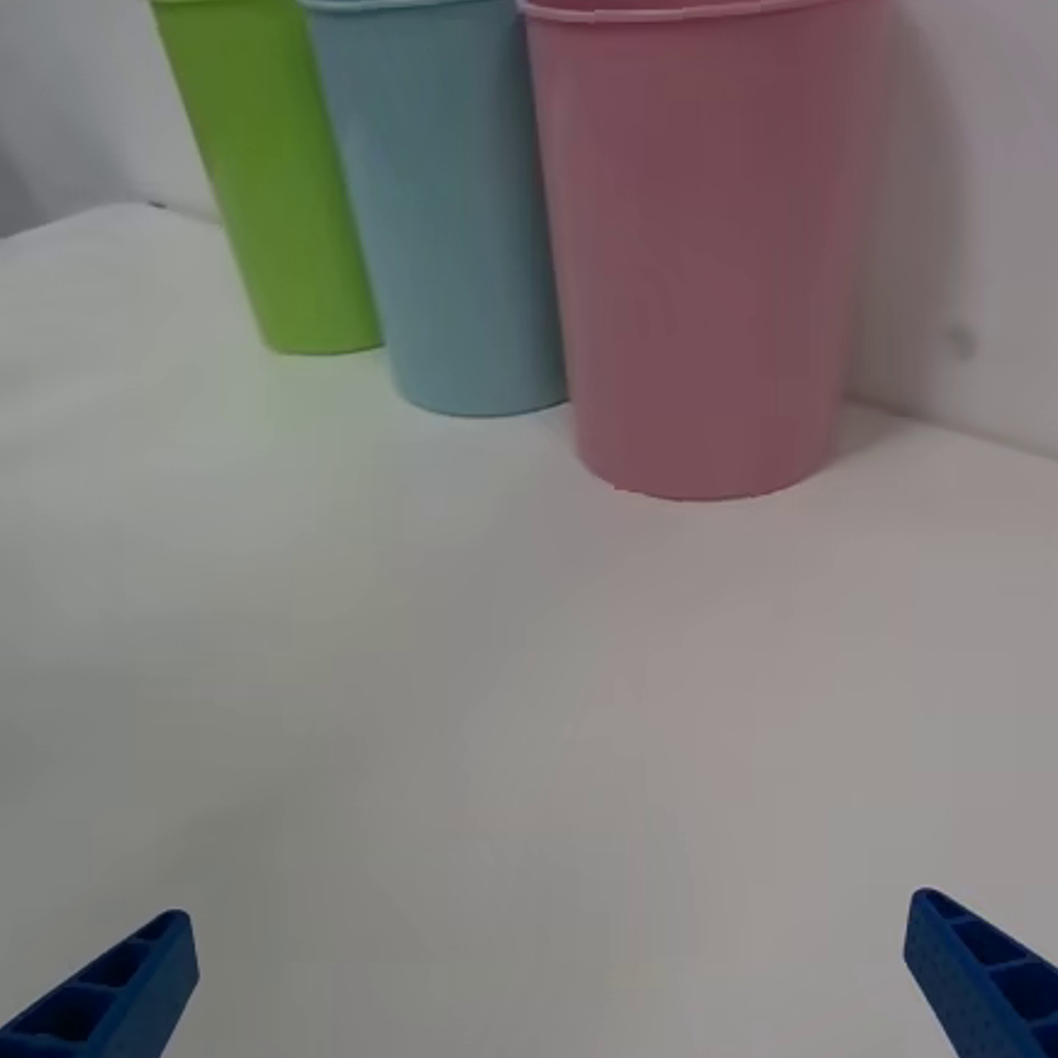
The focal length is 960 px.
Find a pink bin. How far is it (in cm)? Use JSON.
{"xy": [703, 166], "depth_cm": 39.3}
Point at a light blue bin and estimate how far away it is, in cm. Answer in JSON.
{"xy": [427, 96], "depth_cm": 47.3}
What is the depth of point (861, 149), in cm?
41.5
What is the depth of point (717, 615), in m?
0.436
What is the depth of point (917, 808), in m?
0.346
